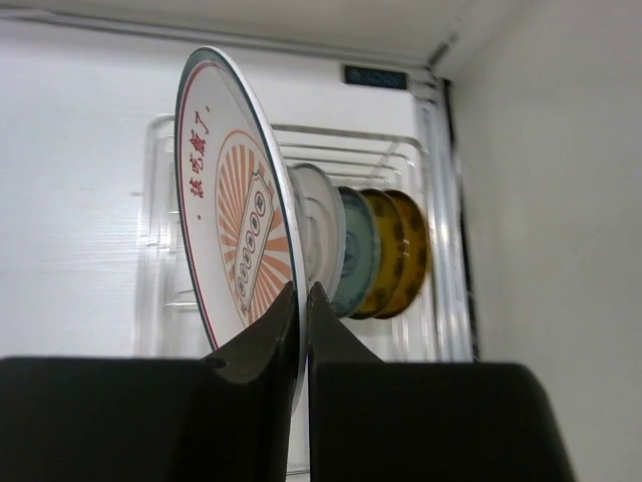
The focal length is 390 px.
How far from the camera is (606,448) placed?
15.69 inches

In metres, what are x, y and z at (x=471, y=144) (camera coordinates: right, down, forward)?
(0.240, -0.164, 0.624)

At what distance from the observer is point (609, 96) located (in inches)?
15.67

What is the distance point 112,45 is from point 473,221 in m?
0.574

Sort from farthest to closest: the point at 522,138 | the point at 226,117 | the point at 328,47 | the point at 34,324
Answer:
the point at 328,47, the point at 522,138, the point at 34,324, the point at 226,117

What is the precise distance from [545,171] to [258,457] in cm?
52.3

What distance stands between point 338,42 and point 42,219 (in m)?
0.456

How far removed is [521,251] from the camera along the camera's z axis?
52.0 centimetres

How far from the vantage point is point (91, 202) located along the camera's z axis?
0.470 metres

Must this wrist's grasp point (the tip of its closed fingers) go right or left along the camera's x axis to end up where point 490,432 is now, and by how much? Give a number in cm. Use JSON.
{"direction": "right", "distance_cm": 2.0}

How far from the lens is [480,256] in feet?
1.988

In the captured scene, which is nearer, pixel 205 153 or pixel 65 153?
pixel 205 153

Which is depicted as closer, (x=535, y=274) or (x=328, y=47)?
(x=535, y=274)

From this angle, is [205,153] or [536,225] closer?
[205,153]

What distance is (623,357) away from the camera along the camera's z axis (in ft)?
1.254

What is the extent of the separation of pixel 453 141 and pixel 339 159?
0.229 metres

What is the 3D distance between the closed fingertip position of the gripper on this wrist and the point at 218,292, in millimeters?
122

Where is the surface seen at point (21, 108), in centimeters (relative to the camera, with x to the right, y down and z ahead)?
(-36.1, -16.6, 46.8)

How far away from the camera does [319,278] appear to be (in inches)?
15.37

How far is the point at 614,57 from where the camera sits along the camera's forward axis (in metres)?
0.393

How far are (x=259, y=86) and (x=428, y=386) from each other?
575 mm

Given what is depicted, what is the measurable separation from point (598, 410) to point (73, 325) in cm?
57.9

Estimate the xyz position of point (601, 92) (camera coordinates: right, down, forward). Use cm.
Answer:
(29.3, -16.1, 40.7)

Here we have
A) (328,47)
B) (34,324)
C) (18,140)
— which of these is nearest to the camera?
(34,324)

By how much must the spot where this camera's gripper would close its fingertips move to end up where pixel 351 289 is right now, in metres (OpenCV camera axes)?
(0.040, 0.030, 0.284)

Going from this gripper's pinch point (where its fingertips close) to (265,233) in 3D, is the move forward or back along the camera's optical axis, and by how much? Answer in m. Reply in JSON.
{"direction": "forward", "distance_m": 0.038}

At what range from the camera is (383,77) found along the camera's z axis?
1.979 ft
